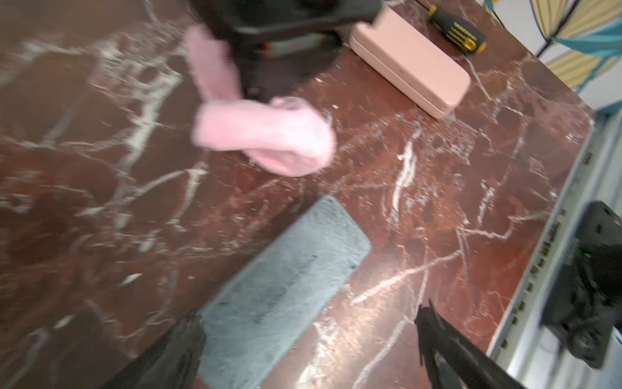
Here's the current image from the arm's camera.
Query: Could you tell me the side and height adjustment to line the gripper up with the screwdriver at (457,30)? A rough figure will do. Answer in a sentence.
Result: Go 23 cm right and 15 cm up.
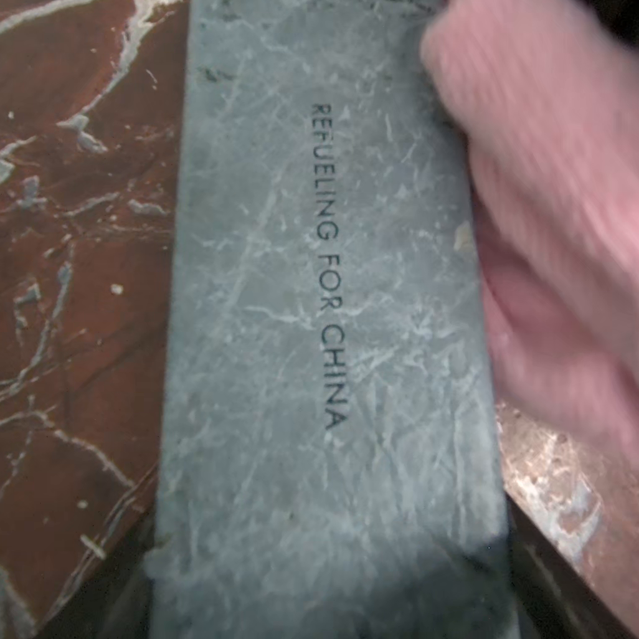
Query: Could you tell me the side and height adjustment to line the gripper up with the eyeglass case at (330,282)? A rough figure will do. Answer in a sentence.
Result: Go 0 cm left and 5 cm up.
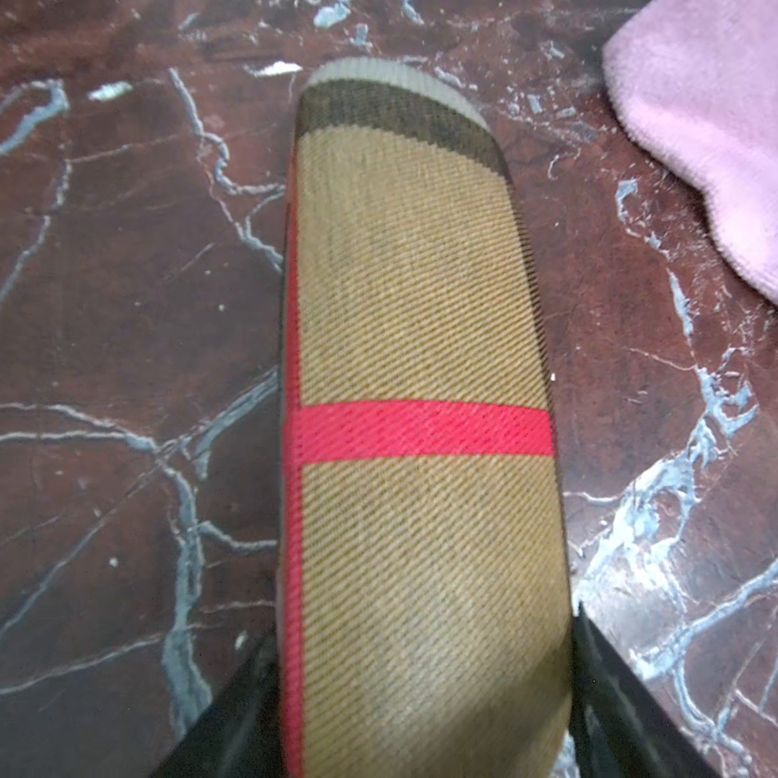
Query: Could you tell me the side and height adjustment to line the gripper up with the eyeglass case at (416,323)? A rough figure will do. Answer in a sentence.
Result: Go 0 cm left and 6 cm up.
